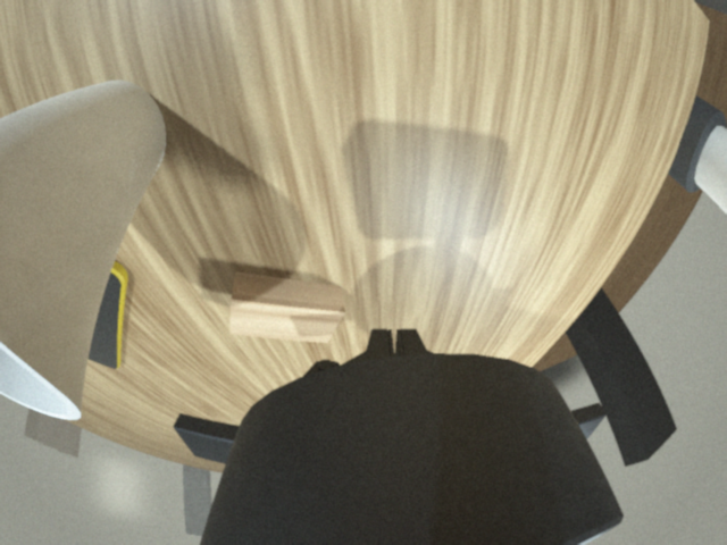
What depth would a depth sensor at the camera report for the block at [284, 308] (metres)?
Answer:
Close to 0.14 meters.
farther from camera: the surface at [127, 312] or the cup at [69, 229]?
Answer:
The surface at [127, 312] sits farther back.
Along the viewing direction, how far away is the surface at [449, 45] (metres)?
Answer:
The depth is 0.08 meters.
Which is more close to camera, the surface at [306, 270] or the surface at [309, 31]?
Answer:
Pretty sure it's the surface at [309, 31].
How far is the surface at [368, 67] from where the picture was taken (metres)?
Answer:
The depth is 0.08 meters.
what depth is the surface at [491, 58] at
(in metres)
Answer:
0.08 meters.
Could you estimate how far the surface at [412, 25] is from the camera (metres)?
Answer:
Close to 0.07 meters.
